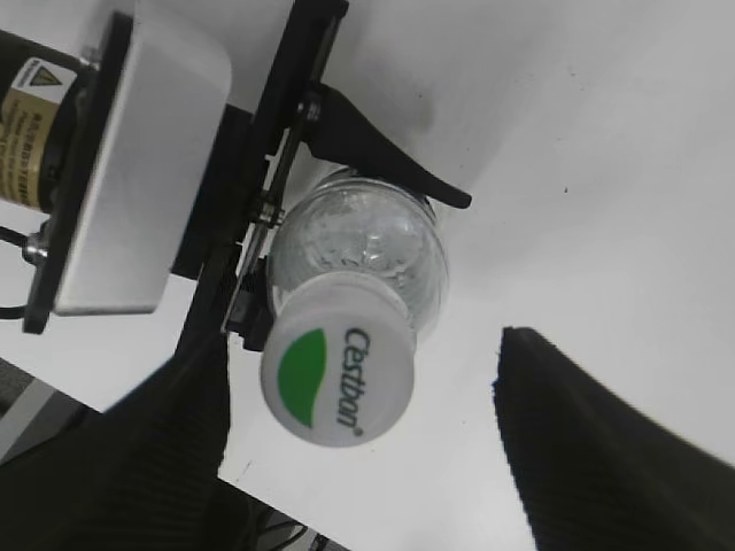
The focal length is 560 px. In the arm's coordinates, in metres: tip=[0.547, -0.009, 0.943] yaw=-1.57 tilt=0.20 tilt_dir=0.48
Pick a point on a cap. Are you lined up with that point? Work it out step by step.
Cap: at (335, 371)
Where the gripper would land: (365, 372)
Offset right in the picture ≈ -0.005 m
Offset up in the picture ≈ 0.005 m
Picture right, in the arm's axes = (cos(yaw), sin(yaw)) = (cos(-1.57), sin(-1.57)) = (0.001, -1.000)
Picture up, in the arm's axes = (-sin(yaw), cos(yaw)) = (1.000, 0.001)
Move = offset right × picture right + offset up × picture up = -0.005 × (0.001, -1.000) + 0.005 × (1.000, 0.001) = (0.005, 0.005) m
Goal = tip + move = (0.547, -0.009) + (0.005, 0.005) = (0.552, -0.004) m
Length of the move = √(0.005² + 0.005²) = 0.007 m
Lined up (within 0.02 m)? 0.007 < 0.02, so yes
